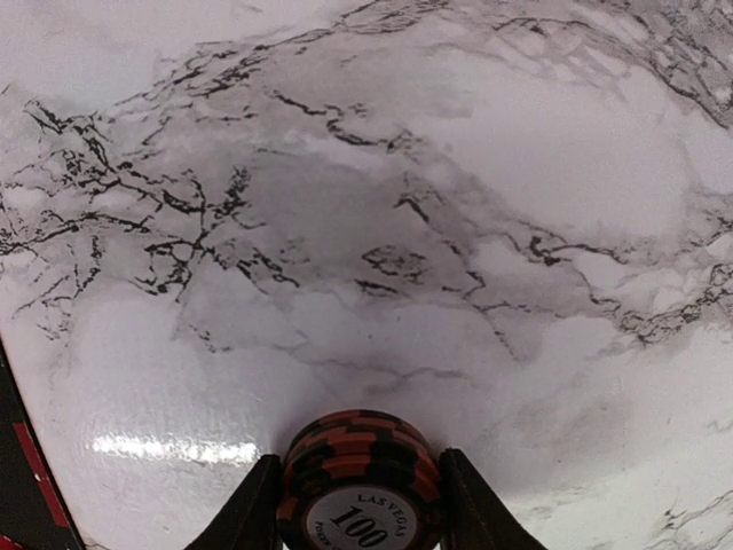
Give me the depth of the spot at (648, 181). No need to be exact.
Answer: ~86mm.
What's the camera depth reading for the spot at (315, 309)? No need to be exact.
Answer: ~90mm.
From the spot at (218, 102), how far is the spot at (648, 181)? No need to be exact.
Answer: ~113mm.
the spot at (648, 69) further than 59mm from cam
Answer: Yes.
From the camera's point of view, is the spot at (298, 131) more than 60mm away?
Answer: Yes.
